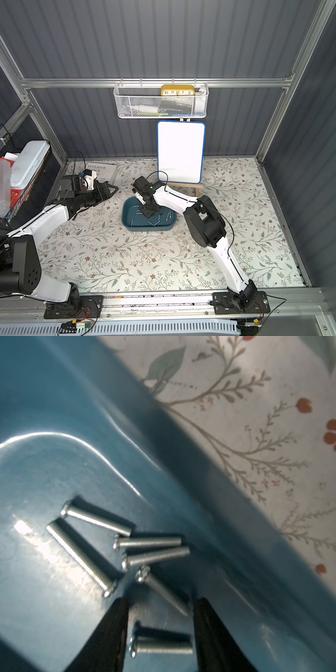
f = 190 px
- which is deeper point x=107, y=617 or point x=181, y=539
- point x=181, y=539
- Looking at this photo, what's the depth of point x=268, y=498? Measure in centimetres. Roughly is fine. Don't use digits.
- eleven centimetres
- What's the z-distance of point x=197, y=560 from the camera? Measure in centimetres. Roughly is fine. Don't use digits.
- ten centimetres
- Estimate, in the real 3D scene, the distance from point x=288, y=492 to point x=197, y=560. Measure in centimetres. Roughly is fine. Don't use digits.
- six centimetres
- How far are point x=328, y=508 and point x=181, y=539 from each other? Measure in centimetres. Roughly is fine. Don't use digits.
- nine centimetres
